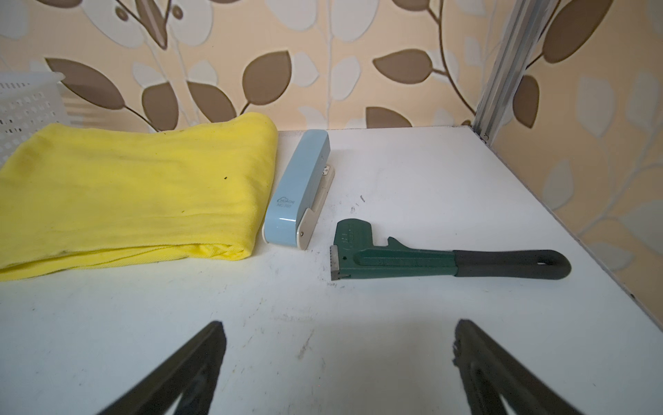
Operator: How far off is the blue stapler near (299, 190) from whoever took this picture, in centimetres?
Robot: ~23.7 centimetres
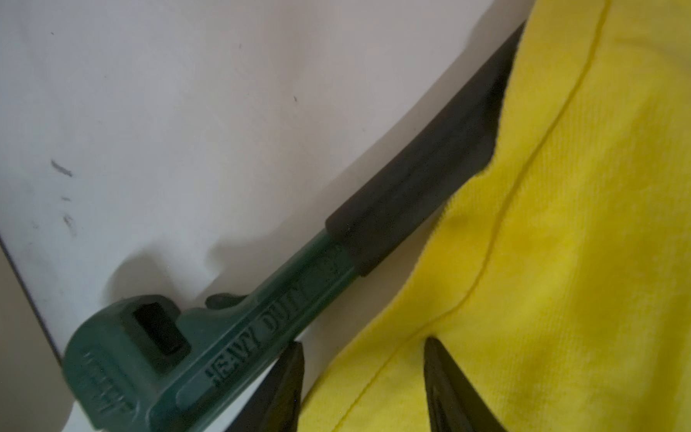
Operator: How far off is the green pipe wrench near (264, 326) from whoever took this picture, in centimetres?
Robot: ~9.7 centimetres
